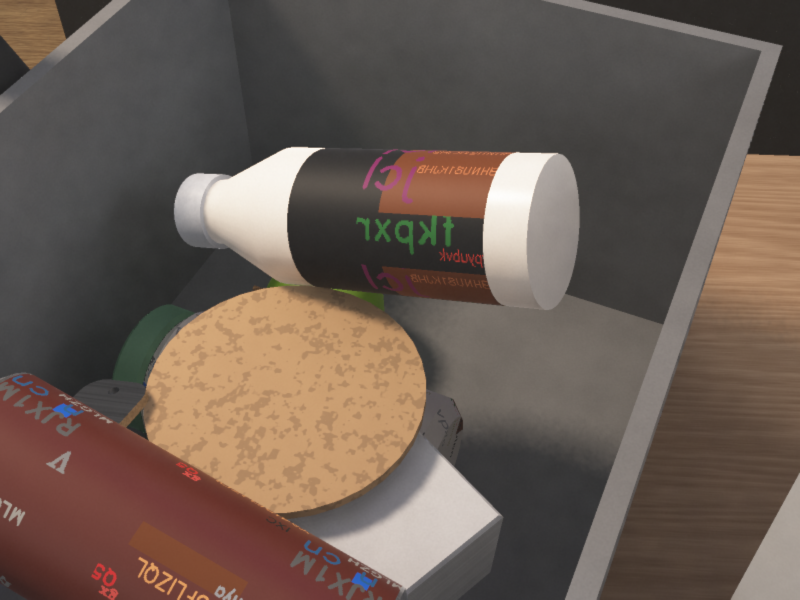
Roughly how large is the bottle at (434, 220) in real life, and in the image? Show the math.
Real size ≈ 15.8 cm
Opposite edges: (176, 197), (578, 234)
Size in the image = √((578 − 176)² + (234 − 197)²) = 404 px
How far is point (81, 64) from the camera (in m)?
0.398
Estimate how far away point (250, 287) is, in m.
0.533
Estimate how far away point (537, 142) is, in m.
0.466
